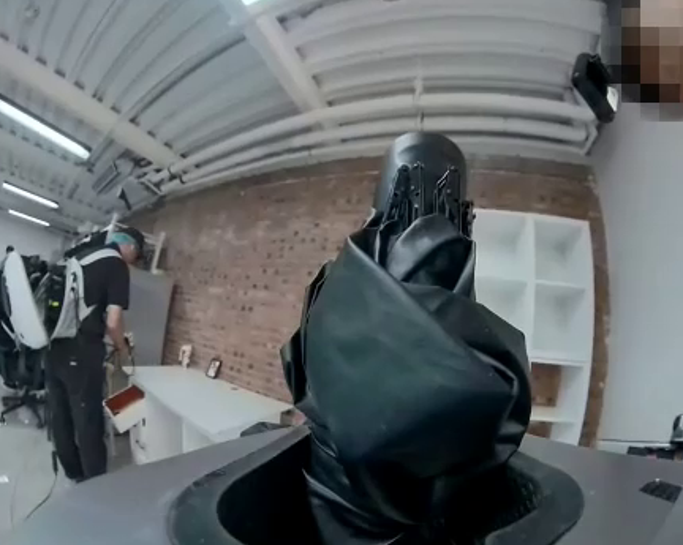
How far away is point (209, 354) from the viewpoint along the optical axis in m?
1.789

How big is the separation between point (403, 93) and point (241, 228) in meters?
1.623

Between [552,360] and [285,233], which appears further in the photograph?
[285,233]

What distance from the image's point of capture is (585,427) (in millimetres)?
676

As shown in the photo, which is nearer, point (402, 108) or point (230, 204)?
point (402, 108)

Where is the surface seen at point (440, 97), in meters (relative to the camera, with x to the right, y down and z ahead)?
(0.494, -0.968, 1.104)

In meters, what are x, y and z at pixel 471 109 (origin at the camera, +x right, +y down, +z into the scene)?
(0.745, -1.021, 1.211)

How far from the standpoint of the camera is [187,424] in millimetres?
1015

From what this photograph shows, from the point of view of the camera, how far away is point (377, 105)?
1.242m

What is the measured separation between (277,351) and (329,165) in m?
1.439

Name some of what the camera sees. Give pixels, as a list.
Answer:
- umbrella (408, 444)

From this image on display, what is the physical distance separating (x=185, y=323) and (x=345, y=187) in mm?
1816

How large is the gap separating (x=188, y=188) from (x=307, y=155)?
1.735 m

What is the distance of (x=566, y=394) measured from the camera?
737 millimetres

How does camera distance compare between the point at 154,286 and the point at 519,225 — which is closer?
the point at 519,225

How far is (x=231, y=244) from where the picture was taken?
79.19 inches

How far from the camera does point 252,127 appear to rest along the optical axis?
2.025 metres

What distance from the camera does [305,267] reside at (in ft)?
5.378
